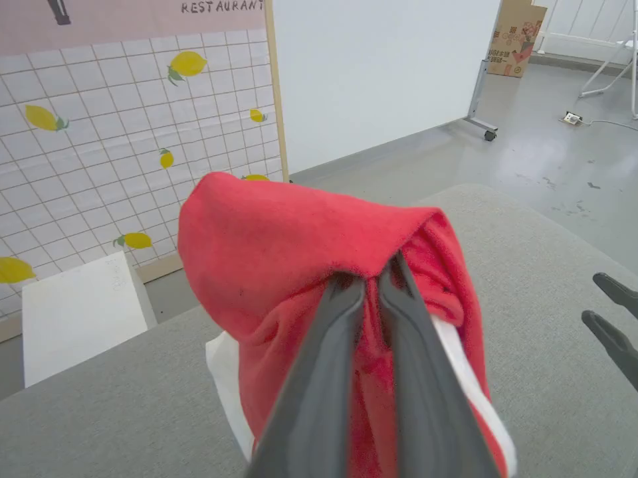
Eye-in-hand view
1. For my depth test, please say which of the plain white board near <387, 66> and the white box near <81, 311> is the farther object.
plain white board
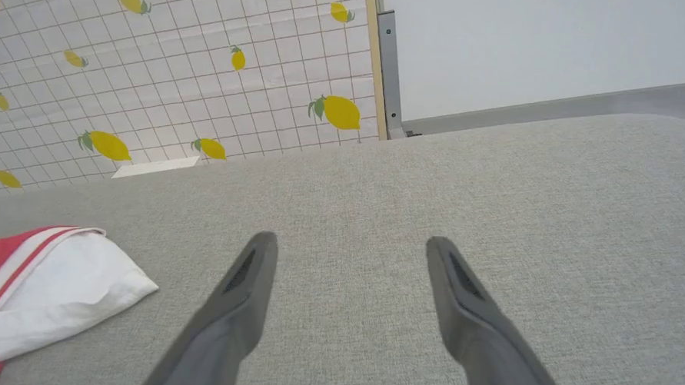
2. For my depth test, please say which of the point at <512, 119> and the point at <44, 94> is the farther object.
point at <512, 119>
